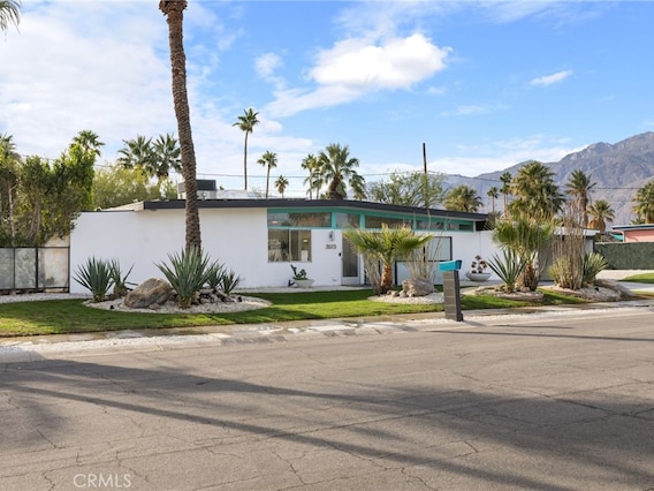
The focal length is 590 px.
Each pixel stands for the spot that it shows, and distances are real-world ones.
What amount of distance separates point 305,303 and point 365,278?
8.72m

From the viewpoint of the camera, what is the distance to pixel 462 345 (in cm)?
1081

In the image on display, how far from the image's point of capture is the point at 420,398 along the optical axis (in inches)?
260

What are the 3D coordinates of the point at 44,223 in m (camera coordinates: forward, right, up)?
(21.71, -10.56, 0.84)

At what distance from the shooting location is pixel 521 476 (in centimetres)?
432

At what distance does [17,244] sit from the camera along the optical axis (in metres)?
21.1

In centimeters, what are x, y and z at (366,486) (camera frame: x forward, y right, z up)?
(413, 28, -169)

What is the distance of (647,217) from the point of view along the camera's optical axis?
187ft

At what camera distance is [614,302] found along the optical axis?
20.1 metres

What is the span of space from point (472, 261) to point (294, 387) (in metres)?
22.7

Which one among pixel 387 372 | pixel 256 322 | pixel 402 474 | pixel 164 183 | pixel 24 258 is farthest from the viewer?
pixel 164 183

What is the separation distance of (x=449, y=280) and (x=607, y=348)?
527 centimetres

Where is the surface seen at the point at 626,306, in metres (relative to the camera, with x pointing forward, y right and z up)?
(19.00, 9.57, -1.93)

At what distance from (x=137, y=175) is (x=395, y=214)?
25.1 metres

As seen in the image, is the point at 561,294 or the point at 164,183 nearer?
the point at 561,294

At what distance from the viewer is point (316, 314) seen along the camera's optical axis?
1530 centimetres

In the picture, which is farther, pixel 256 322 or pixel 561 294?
pixel 561 294

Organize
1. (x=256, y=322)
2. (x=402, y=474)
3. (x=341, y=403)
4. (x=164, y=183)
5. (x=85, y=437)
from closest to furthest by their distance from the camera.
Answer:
(x=402, y=474) < (x=85, y=437) < (x=341, y=403) < (x=256, y=322) < (x=164, y=183)

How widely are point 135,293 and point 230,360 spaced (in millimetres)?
7648

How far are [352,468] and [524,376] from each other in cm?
415

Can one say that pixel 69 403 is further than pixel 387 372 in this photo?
No

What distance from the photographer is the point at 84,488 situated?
4117 mm

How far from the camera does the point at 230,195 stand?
83.7ft
